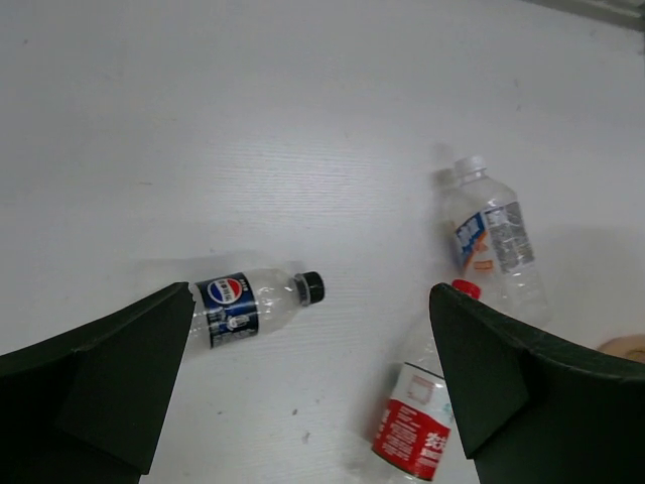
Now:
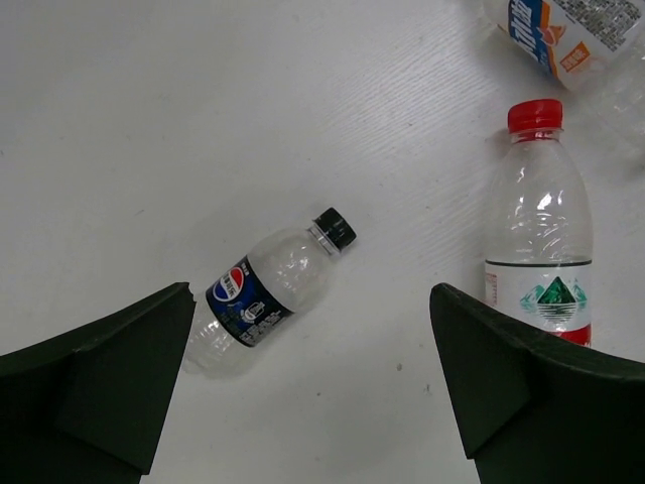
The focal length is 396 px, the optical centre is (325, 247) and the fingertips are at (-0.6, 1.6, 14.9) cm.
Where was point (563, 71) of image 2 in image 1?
[472, 267]
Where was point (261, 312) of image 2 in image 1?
[243, 324]
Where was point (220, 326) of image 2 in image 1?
[203, 320]
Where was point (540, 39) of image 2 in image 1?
[471, 245]
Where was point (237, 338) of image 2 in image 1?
[211, 336]
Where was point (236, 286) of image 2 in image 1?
[232, 295]
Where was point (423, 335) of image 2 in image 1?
[323, 393]
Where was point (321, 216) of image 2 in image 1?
[308, 273]
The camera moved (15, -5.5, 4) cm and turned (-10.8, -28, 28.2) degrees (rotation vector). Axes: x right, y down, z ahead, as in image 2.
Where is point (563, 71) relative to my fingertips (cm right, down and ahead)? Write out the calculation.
Match in image 1: (472, 267)
Lens distortion: small
With the camera's turn undone = (472, 267) rotated by (10.8, 28, -28.2) degrees = (735, 20)
Disparity in x = 735 - 563 = 172 px
Pixels from centre = 735 - 325 = 410 px
Depth = (focal length × move right - pixels from centre × move ahead) / disparity = (396 × 15 - 410 × 4) / 172 = (5940 - 1640) / 172 = 4300 / 172 = 25.0 cm
Right of the camera ≈ 15.3 cm
Down from the camera ≈ -11.3 cm
From the fingertips = (right, down, depth) - fingertips = (15.3, -11.3, 25.0) - (-0.6, 1.6, 14.9) = (15.9, -12.9, 10.1) cm
If I closed now, would that point be between the fingertips? no
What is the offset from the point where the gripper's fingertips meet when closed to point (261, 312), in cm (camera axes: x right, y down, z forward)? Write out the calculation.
Match in image 1: (243, 324)
Lens distortion: small
With the camera's turn undone = (243, 324) rotated by (10.8, 28, -28.2) degrees = (462, 233)
Disparity in x = 462 - 261 = 201 px
Pixels from centre = 462 - 325 = 137 px
Depth = (focal length × move right - pixels from centre × move ahead) / disparity = (396 × 15 - 137 × 4) / 201 = (5940 - 548) / 201 = 5392 / 201 = 26.8 cm
Right of the camera = (x - centre x) × depth / focal length = (261 - 325) × 26.8 / 396 = -4.3 cm
Down from the camera = (y - centre y) × depth / focal length = (312 - 247) × 26.8 / 396 = 4.4 cm
From the fingertips = (right, down, depth) - fingertips = (-4.3, 4.4, 26.8) - (-0.6, 1.6, 14.9) = (-3.7, 2.8, 11.9) cm
If I closed now, would that point be between the fingertips? no
